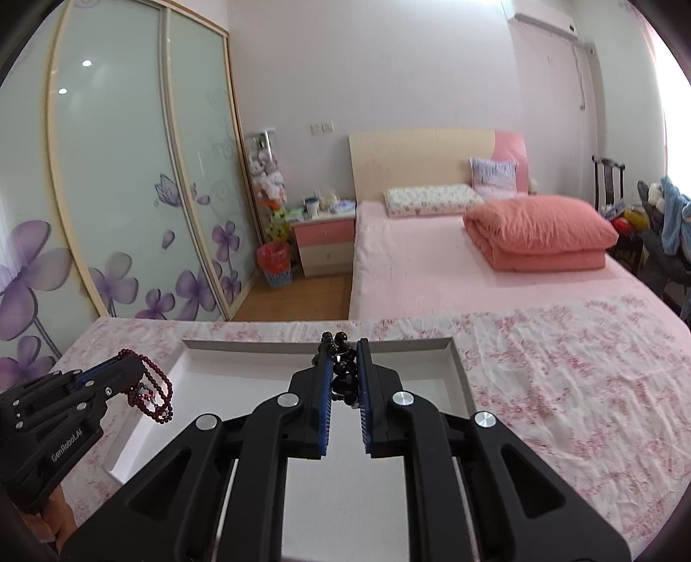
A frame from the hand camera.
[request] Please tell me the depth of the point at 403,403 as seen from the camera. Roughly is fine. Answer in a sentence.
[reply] The range from the camera to the point at 403,403 is 7 cm.
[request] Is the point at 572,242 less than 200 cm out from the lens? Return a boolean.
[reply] true
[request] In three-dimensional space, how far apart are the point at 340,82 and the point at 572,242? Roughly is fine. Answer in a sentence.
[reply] The direct distance between the point at 340,82 and the point at 572,242 works out to 188 cm.
